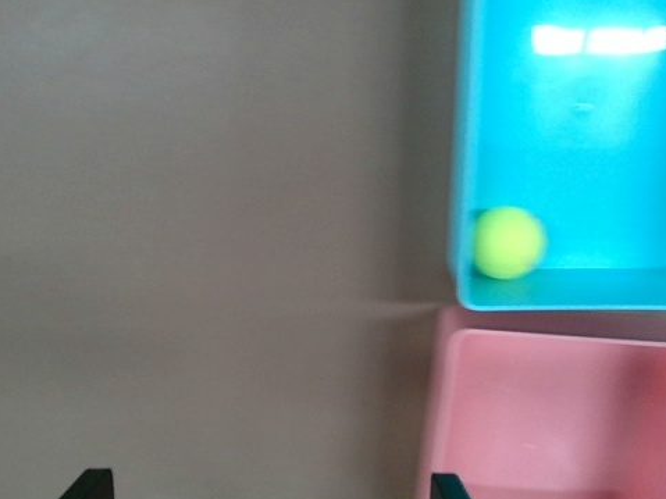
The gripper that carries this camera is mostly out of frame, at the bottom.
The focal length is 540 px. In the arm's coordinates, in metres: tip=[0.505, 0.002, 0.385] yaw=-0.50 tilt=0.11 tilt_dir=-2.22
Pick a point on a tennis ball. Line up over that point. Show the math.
Tennis ball: pixel (508, 257)
Where the gripper would land: (302, 265)
Error right in the image ≈ 0.177 m
Error up in the image ≈ 0.016 m
Image right, in the arm's axes = (cos(yaw), sin(yaw)) = (cos(-0.50), sin(-0.50)) = (0.878, -0.479)
Image up, in the arm's axes = (-sin(yaw), cos(yaw)) = (0.479, 0.878)
Move = error right * image right + error up * image up = 0.177 * (0.878, -0.479) + 0.016 * (0.479, 0.878) = (0.163, -0.071) m
New position = tip + move = (0.505, 0.002) + (0.163, -0.071) = (0.668, -0.069) m
Distance to move = sqrt(0.163^2 + (-0.071)^2) = 0.178 m
Already lined up (within 0.02 m)? 0.178 >= 0.02, so no
